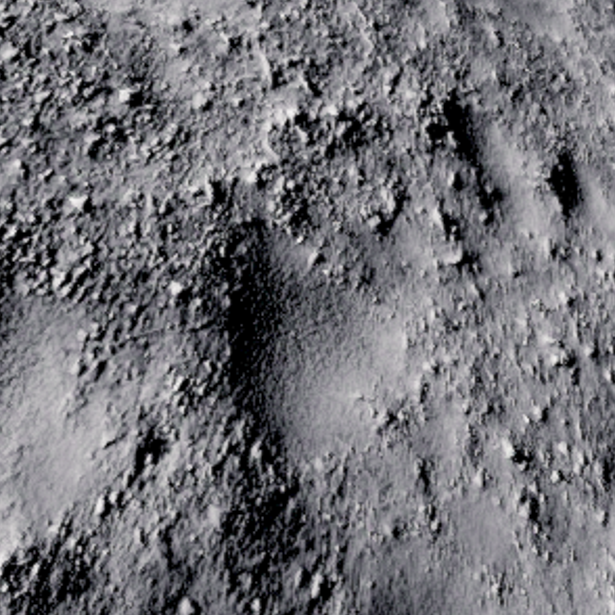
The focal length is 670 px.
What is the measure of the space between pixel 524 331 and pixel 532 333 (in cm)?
7

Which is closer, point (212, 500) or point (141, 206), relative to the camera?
point (212, 500)

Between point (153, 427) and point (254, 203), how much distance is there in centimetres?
113

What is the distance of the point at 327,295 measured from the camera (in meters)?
3.23

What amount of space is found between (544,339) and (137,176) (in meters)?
2.48

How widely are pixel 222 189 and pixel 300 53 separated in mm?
1189

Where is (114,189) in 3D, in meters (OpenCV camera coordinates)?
(-0.79, -0.51, 2.87)

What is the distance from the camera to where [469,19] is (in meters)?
5.04

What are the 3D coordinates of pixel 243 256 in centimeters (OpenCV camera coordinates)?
(-27, -25, 307)

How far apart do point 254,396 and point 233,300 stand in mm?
414

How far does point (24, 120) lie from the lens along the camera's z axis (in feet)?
9.14

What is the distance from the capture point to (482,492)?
10.7 ft

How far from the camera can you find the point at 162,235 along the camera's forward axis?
2.91 metres

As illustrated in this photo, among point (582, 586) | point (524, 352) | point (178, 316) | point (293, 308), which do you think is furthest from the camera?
point (524, 352)

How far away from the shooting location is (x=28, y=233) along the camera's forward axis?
104 inches

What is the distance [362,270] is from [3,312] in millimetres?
1608

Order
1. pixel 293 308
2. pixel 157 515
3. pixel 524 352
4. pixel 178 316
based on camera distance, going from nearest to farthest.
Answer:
pixel 157 515 < pixel 178 316 < pixel 293 308 < pixel 524 352

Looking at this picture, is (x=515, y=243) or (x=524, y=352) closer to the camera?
(x=524, y=352)

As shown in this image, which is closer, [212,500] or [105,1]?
[212,500]

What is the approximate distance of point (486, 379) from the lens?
3.56 metres

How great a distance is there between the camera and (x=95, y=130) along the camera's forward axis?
2.93 m

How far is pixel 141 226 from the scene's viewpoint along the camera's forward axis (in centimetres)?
287

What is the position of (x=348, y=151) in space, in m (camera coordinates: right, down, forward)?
(0.23, -0.88, 3.68)
